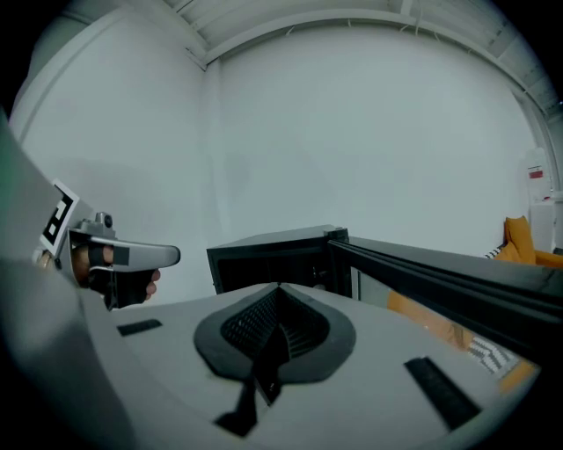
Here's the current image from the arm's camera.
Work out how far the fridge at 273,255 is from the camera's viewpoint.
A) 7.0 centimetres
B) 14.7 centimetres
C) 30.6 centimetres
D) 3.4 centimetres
C
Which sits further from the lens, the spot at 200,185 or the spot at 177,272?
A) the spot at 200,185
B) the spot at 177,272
A
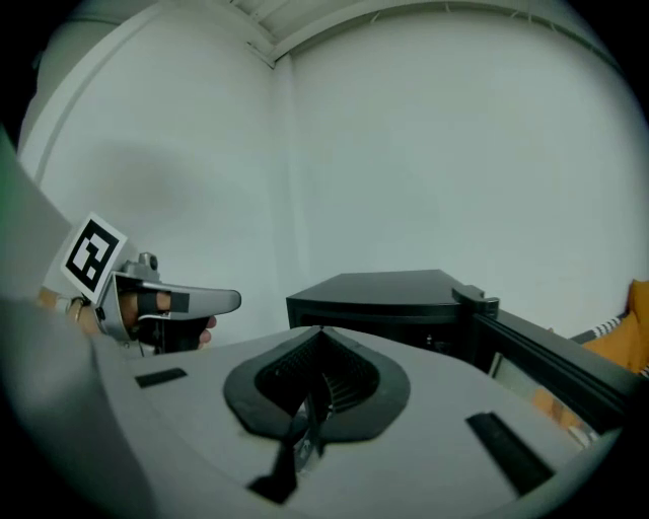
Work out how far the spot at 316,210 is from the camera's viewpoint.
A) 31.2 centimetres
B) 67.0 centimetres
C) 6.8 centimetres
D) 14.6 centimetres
B
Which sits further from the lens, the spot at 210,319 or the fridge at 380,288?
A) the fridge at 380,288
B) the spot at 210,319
A
